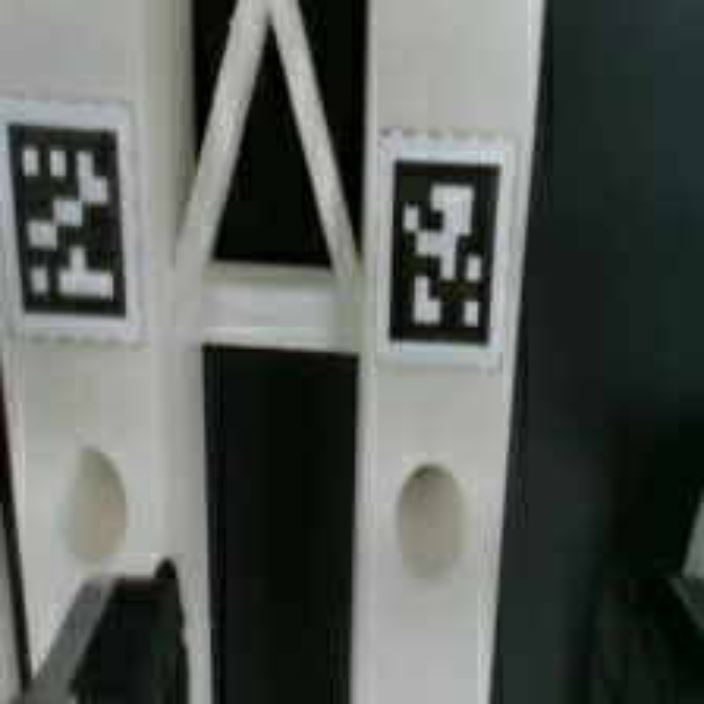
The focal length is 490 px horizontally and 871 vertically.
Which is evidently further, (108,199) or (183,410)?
(183,410)

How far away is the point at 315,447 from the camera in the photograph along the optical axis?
133 mm

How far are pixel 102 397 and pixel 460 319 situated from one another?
2.80 inches

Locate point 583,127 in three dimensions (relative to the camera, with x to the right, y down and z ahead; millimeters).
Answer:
(55, -30, 121)

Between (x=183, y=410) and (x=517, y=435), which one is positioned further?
(x=517, y=435)

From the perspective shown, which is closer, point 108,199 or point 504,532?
point 108,199

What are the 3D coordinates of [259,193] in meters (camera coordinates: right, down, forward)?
(-0.024, -0.021, 0.121)

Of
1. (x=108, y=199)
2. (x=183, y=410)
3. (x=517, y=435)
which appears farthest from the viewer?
(x=517, y=435)

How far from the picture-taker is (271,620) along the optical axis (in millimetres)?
141

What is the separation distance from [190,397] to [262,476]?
2.5 centimetres

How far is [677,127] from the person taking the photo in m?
0.12

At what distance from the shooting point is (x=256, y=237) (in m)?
0.12

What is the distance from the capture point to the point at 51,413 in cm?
9.8

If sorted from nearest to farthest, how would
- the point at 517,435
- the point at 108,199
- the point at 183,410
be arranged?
the point at 108,199 < the point at 183,410 < the point at 517,435

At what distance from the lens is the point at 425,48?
90 millimetres

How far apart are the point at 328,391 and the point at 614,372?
0.248 ft

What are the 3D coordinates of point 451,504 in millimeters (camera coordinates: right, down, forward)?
(21, 19, 109)

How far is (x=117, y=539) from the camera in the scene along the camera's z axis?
0.11m

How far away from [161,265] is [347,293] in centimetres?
3.7

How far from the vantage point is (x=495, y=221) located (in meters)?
0.10

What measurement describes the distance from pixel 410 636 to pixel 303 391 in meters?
0.04

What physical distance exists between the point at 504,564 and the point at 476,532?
0.132 ft

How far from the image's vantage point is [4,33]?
8.7 centimetres
